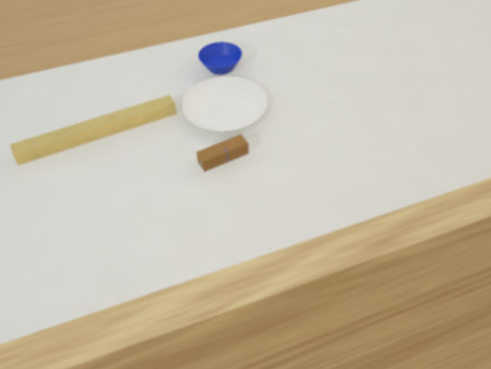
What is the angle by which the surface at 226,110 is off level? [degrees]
0 deg
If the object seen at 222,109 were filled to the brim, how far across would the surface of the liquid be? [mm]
140 millimetres
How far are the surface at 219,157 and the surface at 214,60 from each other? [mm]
269 millimetres
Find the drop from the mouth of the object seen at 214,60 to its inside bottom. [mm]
21 millimetres
